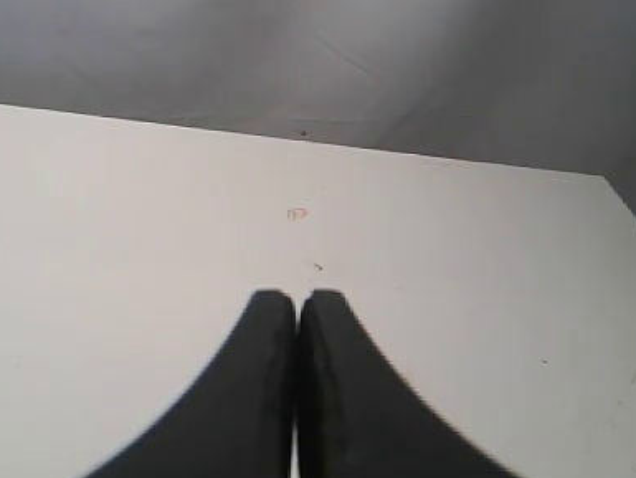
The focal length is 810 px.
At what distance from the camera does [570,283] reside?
583 millimetres

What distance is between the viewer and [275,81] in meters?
0.987

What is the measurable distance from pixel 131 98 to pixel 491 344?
634 mm

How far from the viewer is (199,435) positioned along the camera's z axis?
77 mm

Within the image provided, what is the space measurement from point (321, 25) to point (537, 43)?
0.262 meters

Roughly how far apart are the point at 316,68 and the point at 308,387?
911 mm

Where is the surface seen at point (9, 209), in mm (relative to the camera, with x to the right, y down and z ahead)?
(-211, -20, 551)

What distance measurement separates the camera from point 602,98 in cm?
101.8

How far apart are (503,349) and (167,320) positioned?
201 millimetres

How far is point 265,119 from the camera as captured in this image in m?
1.013

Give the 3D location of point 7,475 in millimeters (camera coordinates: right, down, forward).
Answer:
(-136, 103, 366)

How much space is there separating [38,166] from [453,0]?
21.68 inches

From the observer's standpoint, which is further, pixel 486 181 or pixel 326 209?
pixel 486 181

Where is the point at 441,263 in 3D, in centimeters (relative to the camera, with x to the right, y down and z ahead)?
(8.7, 1.7, 57.9)

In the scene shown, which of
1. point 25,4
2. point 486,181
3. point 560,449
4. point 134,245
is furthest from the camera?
point 25,4

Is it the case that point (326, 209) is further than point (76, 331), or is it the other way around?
point (326, 209)

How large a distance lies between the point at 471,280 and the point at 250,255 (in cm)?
15.2

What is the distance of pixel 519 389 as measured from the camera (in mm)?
474

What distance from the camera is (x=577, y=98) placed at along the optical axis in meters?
1.017

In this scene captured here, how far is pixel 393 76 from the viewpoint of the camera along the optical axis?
0.992 meters

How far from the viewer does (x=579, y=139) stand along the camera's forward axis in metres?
1.046

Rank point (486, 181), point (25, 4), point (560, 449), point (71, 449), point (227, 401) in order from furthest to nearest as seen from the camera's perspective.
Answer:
1. point (25, 4)
2. point (486, 181)
3. point (560, 449)
4. point (71, 449)
5. point (227, 401)

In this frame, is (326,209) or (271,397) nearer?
(271,397)
